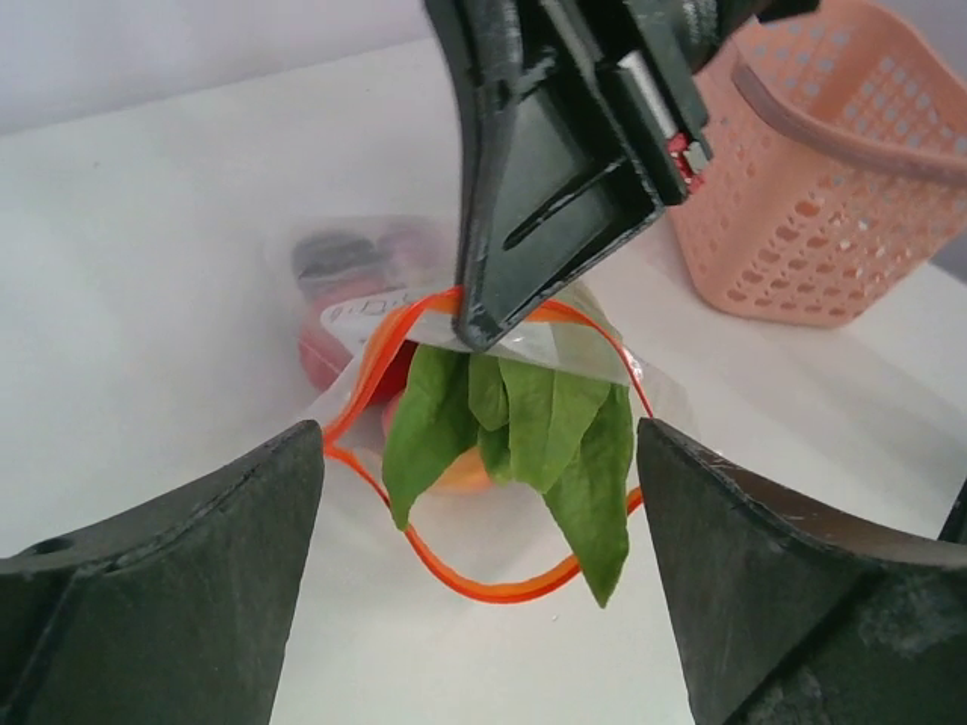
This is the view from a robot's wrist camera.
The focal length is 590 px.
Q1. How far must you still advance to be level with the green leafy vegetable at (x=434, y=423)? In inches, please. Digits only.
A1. 2.0

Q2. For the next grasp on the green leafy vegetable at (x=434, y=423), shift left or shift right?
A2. left

